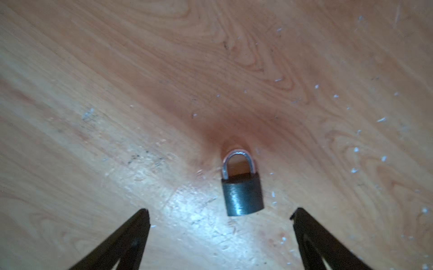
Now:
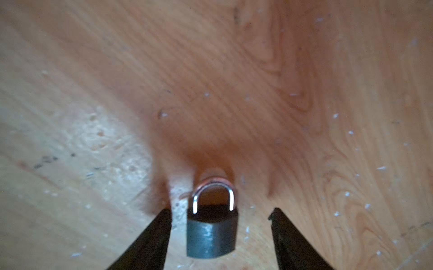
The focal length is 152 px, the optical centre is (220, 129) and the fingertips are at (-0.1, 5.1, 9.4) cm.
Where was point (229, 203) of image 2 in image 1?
[251, 168]
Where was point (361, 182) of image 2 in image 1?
[366, 136]
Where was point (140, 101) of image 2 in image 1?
[180, 109]
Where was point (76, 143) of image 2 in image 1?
[148, 143]
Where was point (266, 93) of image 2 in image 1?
[257, 85]
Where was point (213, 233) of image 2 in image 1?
[242, 191]
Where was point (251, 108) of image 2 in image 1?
[249, 97]
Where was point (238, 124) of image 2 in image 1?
[243, 110]
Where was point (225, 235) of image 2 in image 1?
[252, 192]
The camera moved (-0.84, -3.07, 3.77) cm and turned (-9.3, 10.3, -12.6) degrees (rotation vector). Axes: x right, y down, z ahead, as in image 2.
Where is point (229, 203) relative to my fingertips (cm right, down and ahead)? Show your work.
Match in image 1: (251, 168)
Lens distortion: small
With the camera's turn undone = (251, 168) rotated by (9.3, -10.3, 12.6) degrees = (217, 145)
Disparity in y = 145 − 203 = -58 px
Pixels from centre = 145 − 129 = 16 px
Depth = (focal length × move down − pixels from centre × move ahead) ÷ disparity = (152 × (-3.07) − 16 × 3.77) ÷ (-58) = (-466.64 − 60.32) ÷ (-58) = -526.96 ÷ (-58) = 9.1 cm
Right of the camera ≈ 0.6 cm
Down from the camera ≈ 4.1 cm
From the fingertips = (right, down, depth) − fingertips = (0.6, 4.1, 9.1) − (-0.1, 5.1, 9.4) = (0.7, -1.0, -0.3) cm
Would closing now pinch that exact spot? yes
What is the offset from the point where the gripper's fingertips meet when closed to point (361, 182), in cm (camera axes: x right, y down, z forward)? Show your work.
Match in image 1: (366, 136)
Lens distortion: small
With the camera's turn undone = (366, 136) rotated by (9.3, -10.3, 12.6) degrees = (318, 137)
Disparity in y = 137 − 182 = -45 px
Pixels from centre = 137 − 129 = 8 px
Depth = (focal length × move down − pixels from centre × move ahead) ÷ disparity = (152 × (-3.07) − 8 × 3.77) ÷ (-45) = (-466.64 − 30.16) ÷ (-45) = -496.8 ÷ (-45) = 11.0 cm
Right of the camera ≈ 10.2 cm
Down from the camera ≈ 3.6 cm
From the fingertips = (right, down, depth) − fingertips = (10.2, 3.6, 11.0) − (-0.1, 5.1, 9.4) = (10.3, -1.5, 1.6) cm
Would closing now pinch that exact spot? no
